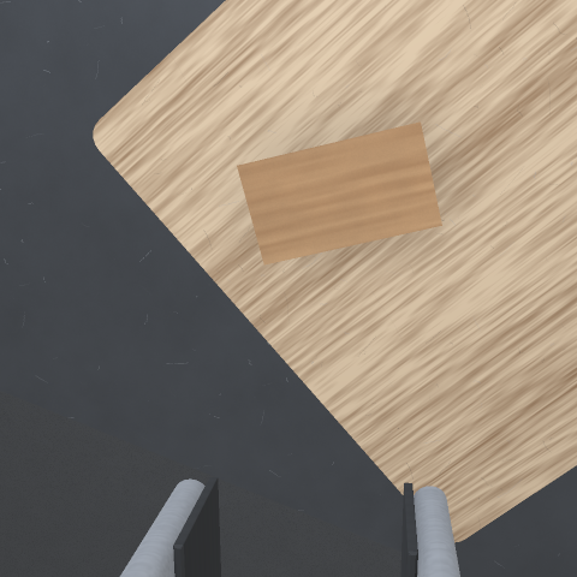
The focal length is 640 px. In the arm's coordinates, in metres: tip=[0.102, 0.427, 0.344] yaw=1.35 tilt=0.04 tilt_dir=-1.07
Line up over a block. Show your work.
Block: at (340, 194)
Going straight down, the gripper lands at: (382, 232)
Offset right in the picture ≈ -0.021 m
Offset up in the picture ≈ 0.027 m
Picture right, in the arm's axes = (cos(yaw), sin(yaw)) = (cos(1.35), sin(1.35)) = (0.219, 0.976)
Picture up, in the arm's axes = (-sin(yaw), cos(yaw)) = (-0.976, 0.219)
Move = offset right · picture right + offset up · picture up = -0.021 · (0.219, 0.976) + 0.027 · (-0.976, 0.219) = (-0.031, -0.015) m
Goal = tip + move = (0.102, 0.427) + (-0.031, -0.015) = (0.071, 0.412) m
Length of the move = √((-0.031)² + (-0.015)²) = 0.034 m
Lined up already (within 0.02 m)? 0.034 ≥ 0.02, so no
